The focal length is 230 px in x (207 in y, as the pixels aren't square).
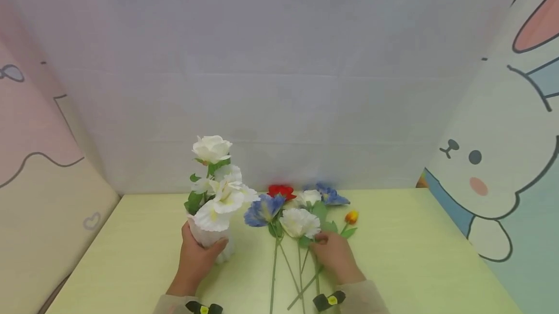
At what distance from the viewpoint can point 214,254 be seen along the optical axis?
1.510ft

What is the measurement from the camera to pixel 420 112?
590mm

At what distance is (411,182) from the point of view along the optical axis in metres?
0.75

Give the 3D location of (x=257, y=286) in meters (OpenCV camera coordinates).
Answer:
(-0.050, 0.324, 0.511)

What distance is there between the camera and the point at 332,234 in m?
0.54

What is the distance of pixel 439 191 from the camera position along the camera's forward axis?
707 millimetres

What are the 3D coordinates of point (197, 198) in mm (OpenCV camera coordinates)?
(-161, 90, 448)

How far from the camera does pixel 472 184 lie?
0.57 meters

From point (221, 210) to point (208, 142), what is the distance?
134mm

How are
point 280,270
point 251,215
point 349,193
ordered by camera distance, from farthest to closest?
point 349,193 → point 251,215 → point 280,270

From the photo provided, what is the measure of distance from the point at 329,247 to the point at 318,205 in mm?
161

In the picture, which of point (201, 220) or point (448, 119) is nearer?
point (201, 220)

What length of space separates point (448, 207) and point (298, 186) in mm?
439

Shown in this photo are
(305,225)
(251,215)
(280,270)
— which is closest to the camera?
(280,270)

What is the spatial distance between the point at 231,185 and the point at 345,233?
14.86 inches

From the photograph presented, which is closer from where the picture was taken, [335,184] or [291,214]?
[291,214]

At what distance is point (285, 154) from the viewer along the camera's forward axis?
637 mm

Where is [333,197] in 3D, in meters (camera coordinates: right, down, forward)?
(0.154, 0.132, 0.664)

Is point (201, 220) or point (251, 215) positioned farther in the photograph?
point (251, 215)

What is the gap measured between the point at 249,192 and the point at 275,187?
232mm

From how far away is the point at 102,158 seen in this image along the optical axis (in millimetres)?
651

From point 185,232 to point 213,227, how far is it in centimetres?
12.9

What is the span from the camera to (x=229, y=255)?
56.3 cm
